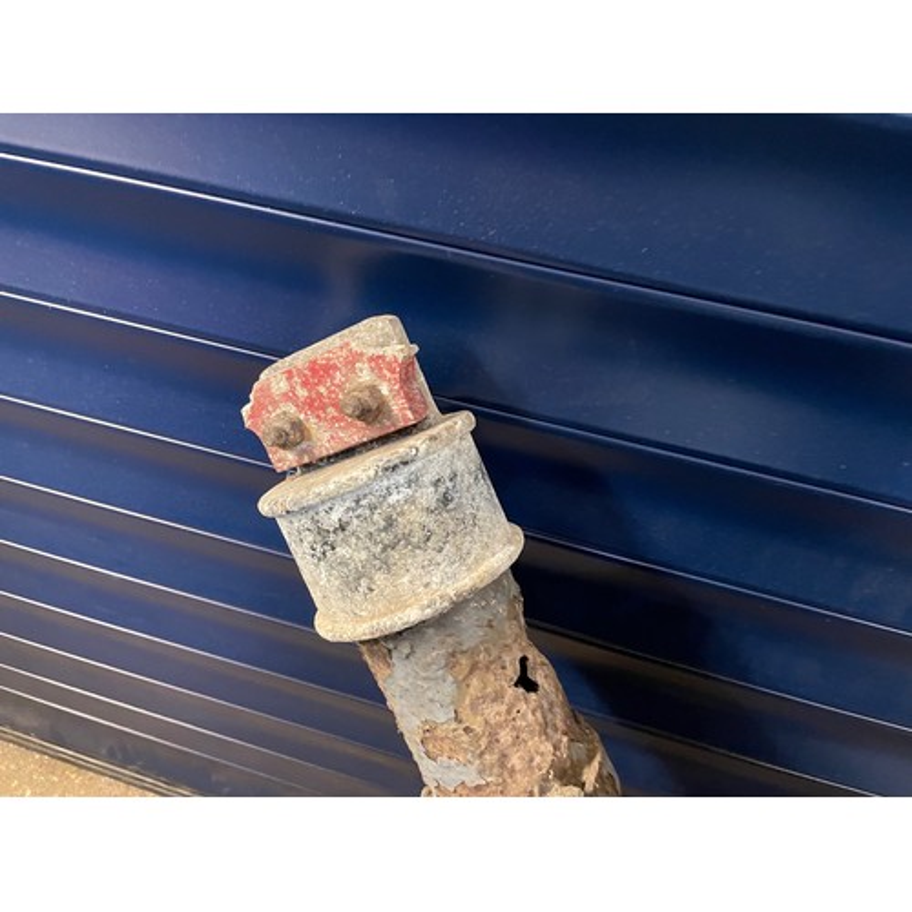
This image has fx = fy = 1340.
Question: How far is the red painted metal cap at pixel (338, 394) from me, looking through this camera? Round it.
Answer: 54 centimeters

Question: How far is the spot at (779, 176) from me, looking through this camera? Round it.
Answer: 53 centimeters

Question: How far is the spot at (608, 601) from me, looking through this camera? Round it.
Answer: 73 centimeters

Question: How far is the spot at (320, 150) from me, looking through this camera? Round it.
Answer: 57 centimeters

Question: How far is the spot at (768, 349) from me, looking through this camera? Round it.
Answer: 58 centimeters

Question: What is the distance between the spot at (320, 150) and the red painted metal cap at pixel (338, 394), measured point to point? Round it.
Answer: 11 centimeters

